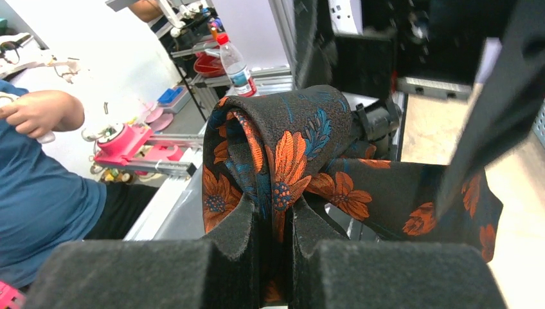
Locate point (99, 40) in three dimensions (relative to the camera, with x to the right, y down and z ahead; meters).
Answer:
(-1.318, -0.872, 2.035)

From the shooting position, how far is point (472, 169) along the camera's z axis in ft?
0.451

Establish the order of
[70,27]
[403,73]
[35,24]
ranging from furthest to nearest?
[70,27]
[35,24]
[403,73]

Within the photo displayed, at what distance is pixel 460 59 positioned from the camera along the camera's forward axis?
168 millimetres

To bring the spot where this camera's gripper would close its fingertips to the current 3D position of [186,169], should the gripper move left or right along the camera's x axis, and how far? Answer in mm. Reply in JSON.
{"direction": "left", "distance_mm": 230}

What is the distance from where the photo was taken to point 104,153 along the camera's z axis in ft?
2.924

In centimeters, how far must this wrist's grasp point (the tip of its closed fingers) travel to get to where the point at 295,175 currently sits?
4.3

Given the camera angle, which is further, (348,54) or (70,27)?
(70,27)

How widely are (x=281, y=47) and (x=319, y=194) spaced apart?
0.923 metres

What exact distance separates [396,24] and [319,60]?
0.054 meters

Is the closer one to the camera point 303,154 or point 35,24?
point 303,154

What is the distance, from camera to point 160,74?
2558 millimetres

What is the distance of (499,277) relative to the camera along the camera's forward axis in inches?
15.63

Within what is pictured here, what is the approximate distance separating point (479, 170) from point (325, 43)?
121mm

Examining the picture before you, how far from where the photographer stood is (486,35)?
0.486 ft

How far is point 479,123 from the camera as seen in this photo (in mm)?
126

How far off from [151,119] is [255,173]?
2.534m

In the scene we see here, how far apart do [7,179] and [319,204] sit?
31.42 inches

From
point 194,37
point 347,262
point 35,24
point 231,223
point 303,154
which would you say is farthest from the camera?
point 35,24

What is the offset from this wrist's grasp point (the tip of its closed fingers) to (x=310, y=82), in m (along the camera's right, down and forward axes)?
(0.024, -0.067, 0.040)

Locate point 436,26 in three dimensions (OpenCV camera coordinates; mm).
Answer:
(93, -78, 162)

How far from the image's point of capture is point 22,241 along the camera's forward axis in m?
0.642

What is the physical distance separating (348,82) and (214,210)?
140mm

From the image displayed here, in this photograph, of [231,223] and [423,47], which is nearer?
[231,223]

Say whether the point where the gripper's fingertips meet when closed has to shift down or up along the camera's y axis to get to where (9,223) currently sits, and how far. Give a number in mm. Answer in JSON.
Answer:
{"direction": "down", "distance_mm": 128}

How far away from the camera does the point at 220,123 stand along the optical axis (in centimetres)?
13.3

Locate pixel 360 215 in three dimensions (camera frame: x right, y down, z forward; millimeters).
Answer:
(44, 30, 148)
